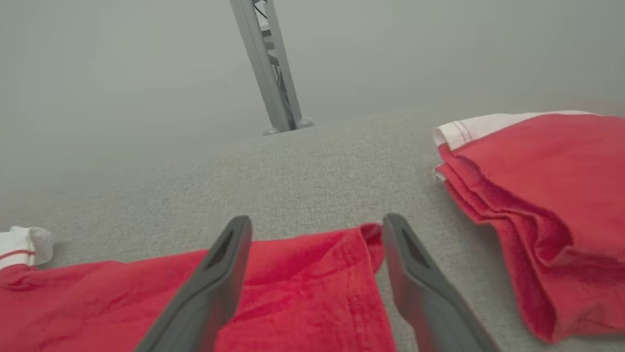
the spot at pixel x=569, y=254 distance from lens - 12.7 centimetres.
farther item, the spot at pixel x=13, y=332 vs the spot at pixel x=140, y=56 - The spot at pixel x=140, y=56.
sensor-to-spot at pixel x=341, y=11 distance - 60.1 centimetres.
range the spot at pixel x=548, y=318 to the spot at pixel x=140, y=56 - 72.2 centimetres.
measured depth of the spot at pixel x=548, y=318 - 14.1 centimetres.
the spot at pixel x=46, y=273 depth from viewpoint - 23.3 centimetres.
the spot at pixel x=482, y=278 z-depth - 17.7 centimetres.
